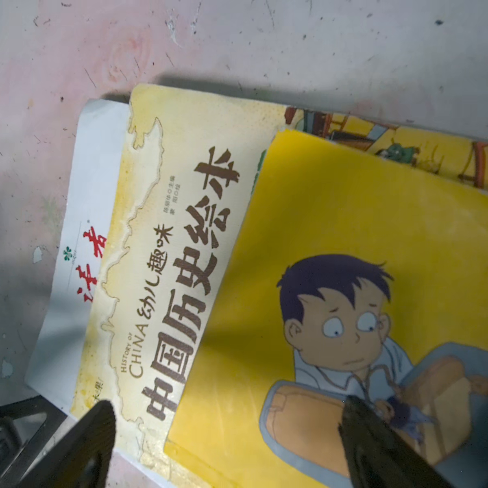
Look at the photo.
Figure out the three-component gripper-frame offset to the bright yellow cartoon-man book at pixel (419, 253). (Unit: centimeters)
right: 6.6, up: 4.7 and forward: 1.9

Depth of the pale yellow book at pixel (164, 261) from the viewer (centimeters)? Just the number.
13.5

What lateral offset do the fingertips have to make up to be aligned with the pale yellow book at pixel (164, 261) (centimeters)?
left: 2.7

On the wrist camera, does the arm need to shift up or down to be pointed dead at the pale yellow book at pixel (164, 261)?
up

